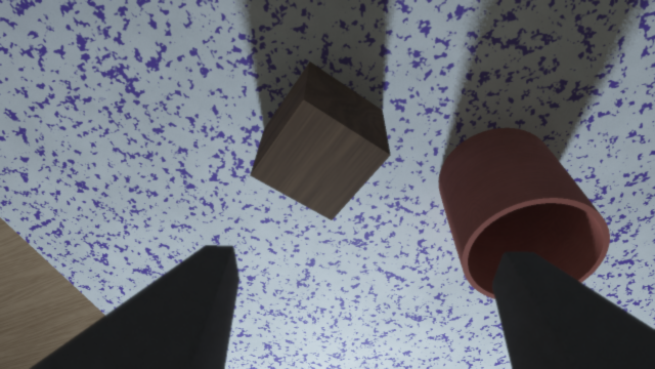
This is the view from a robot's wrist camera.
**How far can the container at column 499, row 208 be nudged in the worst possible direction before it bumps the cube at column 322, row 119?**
57 millimetres.

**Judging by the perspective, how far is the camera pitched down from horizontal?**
55 deg.

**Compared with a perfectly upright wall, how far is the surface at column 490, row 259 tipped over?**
0 deg.

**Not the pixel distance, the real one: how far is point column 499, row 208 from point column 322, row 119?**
105 millimetres.

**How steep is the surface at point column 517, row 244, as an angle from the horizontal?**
90 deg.

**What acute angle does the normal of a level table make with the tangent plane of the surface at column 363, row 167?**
90 deg.

